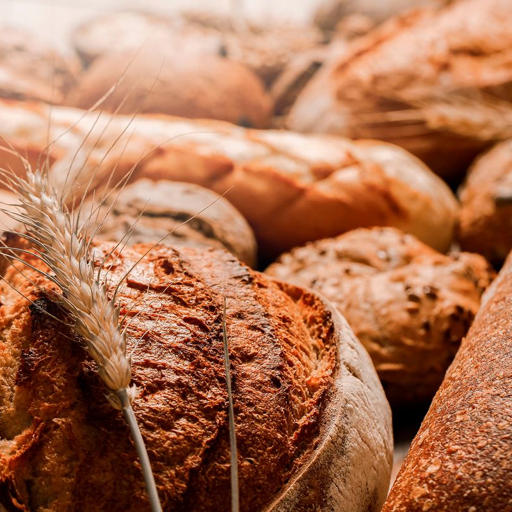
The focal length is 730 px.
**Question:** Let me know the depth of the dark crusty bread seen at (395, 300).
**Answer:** 0.319 meters

